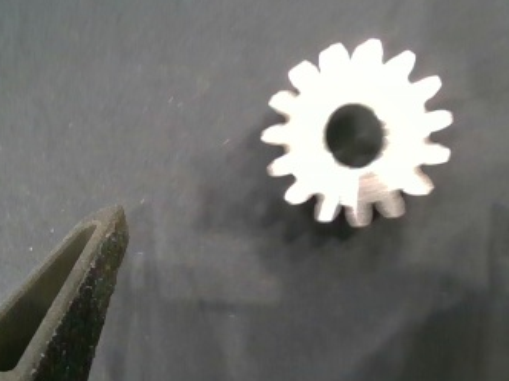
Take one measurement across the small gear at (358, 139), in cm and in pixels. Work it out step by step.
Actual span ≈ 4.0 cm
Edges: (333, 45), (378, 211)
Span in pixels = √((378 - 333)² + (211 - 45)²) = 172 px
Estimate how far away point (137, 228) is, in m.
0.15
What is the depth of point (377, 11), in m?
0.14
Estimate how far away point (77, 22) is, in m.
0.14
